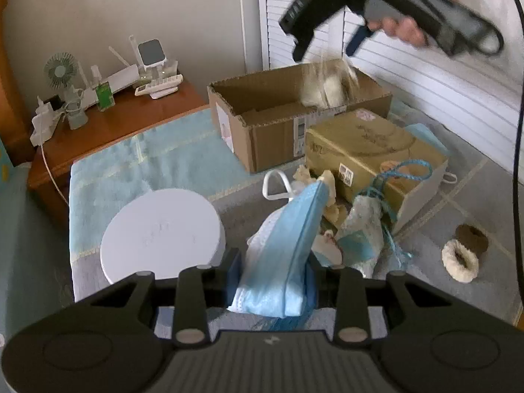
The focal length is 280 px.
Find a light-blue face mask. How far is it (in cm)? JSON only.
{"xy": [271, 289], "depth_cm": 12.3}
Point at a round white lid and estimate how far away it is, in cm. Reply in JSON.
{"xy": [166, 232], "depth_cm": 18.9}
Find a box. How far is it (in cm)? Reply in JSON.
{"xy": [358, 144], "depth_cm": 26.3}
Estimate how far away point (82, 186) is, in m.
0.34
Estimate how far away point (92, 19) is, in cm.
60.7
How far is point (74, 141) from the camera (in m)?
0.54
